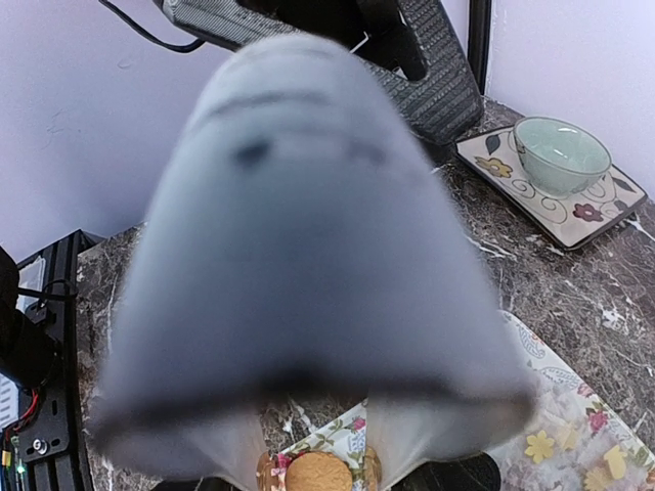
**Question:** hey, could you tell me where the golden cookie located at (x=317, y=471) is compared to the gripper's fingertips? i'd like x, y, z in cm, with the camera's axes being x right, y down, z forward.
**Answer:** (-0.1, 9.4, 10.3)

